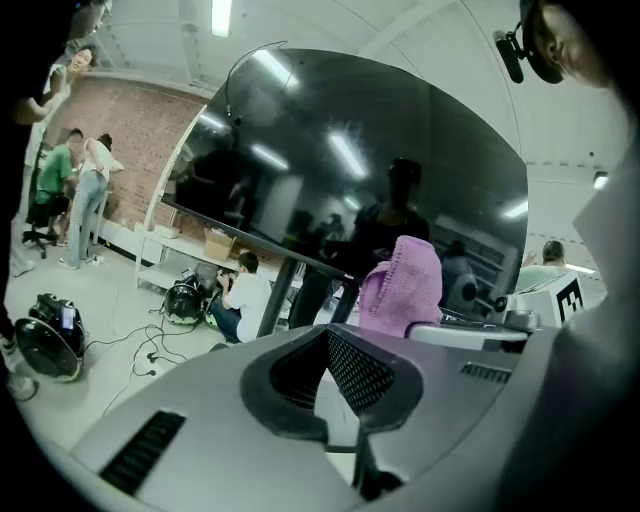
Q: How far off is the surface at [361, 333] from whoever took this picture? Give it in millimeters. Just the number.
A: 91
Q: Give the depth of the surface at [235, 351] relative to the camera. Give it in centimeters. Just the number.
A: 6.2
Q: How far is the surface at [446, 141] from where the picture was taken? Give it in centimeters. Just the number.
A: 23.0
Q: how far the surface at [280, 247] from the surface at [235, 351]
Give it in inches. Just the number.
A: 10.2
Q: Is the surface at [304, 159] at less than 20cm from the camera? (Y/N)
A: N.
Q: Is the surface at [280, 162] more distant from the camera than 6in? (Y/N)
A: Y.
